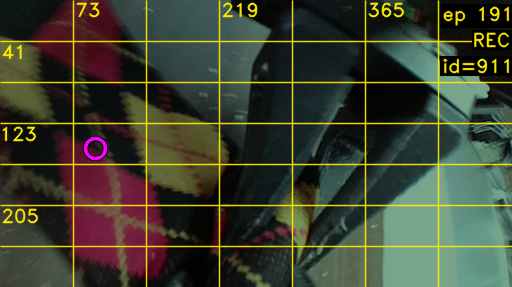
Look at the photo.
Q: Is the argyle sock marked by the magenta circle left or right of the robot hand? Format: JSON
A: {"result": "left"}
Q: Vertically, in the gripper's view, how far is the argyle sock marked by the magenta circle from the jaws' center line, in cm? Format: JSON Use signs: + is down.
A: {"down_cm": -3.7}
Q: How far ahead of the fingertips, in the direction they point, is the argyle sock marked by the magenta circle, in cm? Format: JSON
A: {"result_cm": 2.7}
